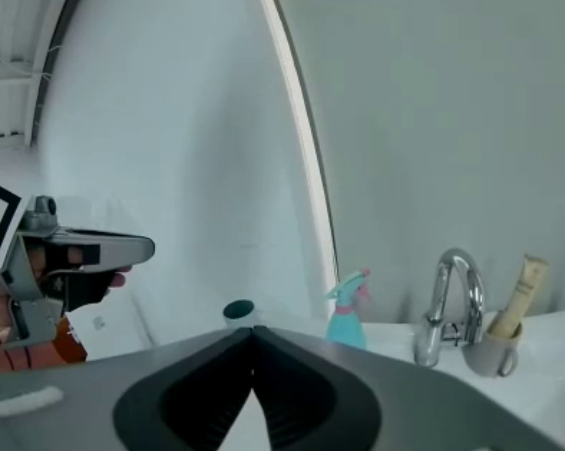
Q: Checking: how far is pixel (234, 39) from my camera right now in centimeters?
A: roughly 43.0 centimetres
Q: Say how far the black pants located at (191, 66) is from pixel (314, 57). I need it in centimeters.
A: not found
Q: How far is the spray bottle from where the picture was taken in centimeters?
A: roughly 32.8 centimetres
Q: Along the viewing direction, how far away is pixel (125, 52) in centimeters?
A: roughly 58.3 centimetres
